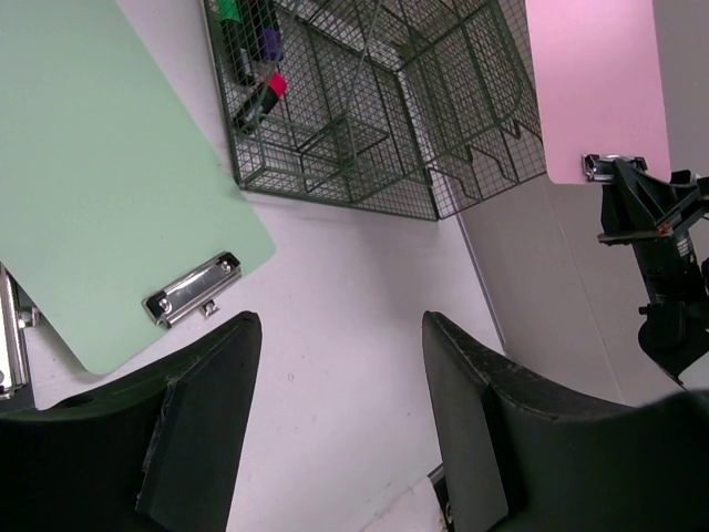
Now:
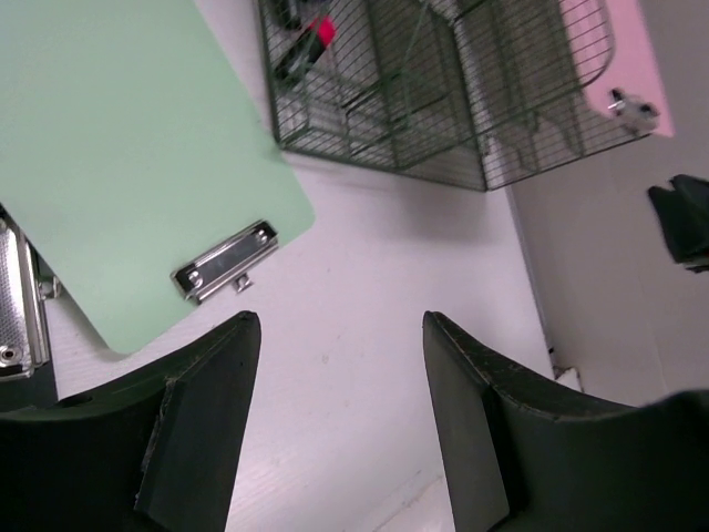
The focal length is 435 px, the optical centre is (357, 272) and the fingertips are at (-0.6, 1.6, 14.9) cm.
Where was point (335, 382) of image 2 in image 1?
[301, 399]
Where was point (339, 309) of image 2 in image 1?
[302, 331]
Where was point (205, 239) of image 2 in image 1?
[172, 271]
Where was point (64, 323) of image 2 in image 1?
[42, 349]
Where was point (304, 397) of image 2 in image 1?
[272, 413]
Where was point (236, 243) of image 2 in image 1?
[203, 273]
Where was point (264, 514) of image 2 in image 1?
[238, 527]
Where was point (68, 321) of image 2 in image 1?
[46, 348]
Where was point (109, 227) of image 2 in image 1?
[84, 261]
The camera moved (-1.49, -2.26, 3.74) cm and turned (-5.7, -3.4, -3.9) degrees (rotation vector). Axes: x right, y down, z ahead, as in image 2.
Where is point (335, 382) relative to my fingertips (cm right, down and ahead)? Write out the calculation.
Match in image 1: (301, 399)
Lens distortion: small
Corrected for the turn = (301, 399) rotated by (5.7, 3.4, 3.9) degrees = (321, 350)
Shift in y = 350 - 382 = -32 px
Pixels from centre = 350 - 272 = 78 px
Depth = (focal length × move down - pixels from centre × move ahead) / shift = (435 × (-2.26) - 78 × 3.74) / (-32) = (-983.1 - 291.72) / (-32) = -1274.82 / (-32) = 39.8 cm
Right of the camera = (x - centre x) × depth / focal length = (335 - 357) × 39.8 / 435 = -2.0 cm
Down from the camera = (y - centre y) × depth / focal length = (382 - 272) × 39.8 / 435 = 10.1 cm
Offset = (right, down, depth) - fingertips = (-2.0, 10.1, 39.8) - (-0.6, 1.6, 14.9) = (-1.4, 8.5, 24.9) cm
Would closing now pinch that exact spot? no
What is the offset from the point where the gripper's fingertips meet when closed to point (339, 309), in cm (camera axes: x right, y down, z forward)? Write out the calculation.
Match in image 1: (302, 331)
Lens distortion: small
Corrected for the turn = (302, 331) rotated by (5.7, 3.4, 3.9) degrees = (326, 284)
Shift in y = 284 - 309 = -25 px
Pixels from centre = 284 - 272 = 12 px
Depth = (focal length × move down - pixels from centre × move ahead) / shift = (435 × (-2.26) - 12 × 3.74) / (-25) = (-983.1 - 44.88) / (-25) = -1027.98 / (-25) = 41.1 cm
Right of the camera = (x - centre x) × depth / focal length = (339 - 357) × 41.1 / 435 = -1.7 cm
Down from the camera = (y - centre y) × depth / focal length = (309 - 272) × 41.1 / 435 = 3.5 cm
Offset = (right, down, depth) - fingertips = (-1.7, 3.5, 41.1) - (-0.6, 1.6, 14.9) = (-1.1, 1.9, 26.2) cm
Would closing now pinch that exact spot? no
